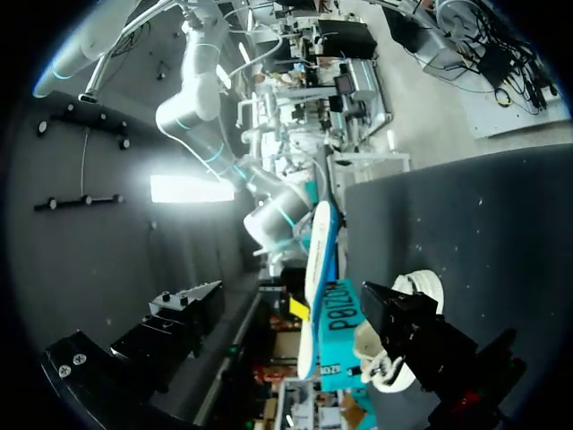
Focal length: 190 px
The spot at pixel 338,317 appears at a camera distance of 21.3 inches.
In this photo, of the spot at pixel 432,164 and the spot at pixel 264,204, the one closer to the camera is the spot at pixel 264,204.
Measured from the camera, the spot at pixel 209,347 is 111.2 inches away.
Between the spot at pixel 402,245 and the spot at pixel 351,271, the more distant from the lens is the spot at pixel 351,271.
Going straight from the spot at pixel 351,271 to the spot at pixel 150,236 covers 109.1 inches.
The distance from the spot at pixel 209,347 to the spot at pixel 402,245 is 154.8 inches.
